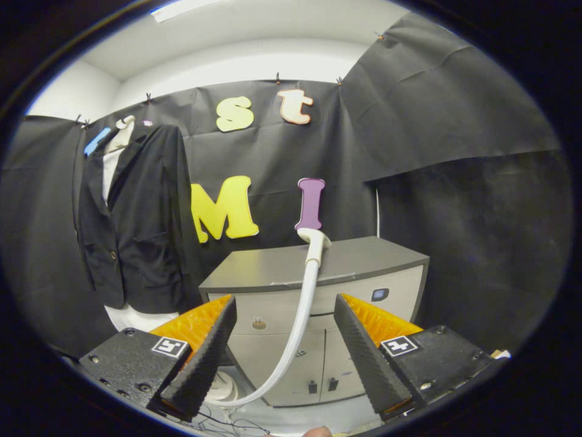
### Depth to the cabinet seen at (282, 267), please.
around 18.9 in

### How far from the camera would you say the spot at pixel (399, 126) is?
around 23.1 in

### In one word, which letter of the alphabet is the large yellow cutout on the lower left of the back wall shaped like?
M

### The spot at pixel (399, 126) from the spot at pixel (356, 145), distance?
around 13.7 in

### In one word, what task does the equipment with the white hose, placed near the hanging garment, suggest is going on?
Steaming

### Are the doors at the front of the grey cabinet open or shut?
The doors at the front of the cabinet are shut.

